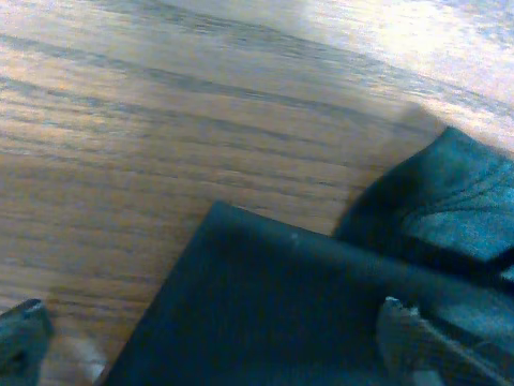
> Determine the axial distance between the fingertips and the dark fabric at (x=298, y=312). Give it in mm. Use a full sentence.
Moving straight along its axis, the tool tip reaches the level of the dark fabric at (x=298, y=312) after 9 millimeters.
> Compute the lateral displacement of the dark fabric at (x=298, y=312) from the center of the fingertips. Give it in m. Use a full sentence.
The side-to-side move that centers the gripper on the dark fabric at (x=298, y=312) is 0.027 meters to the right.
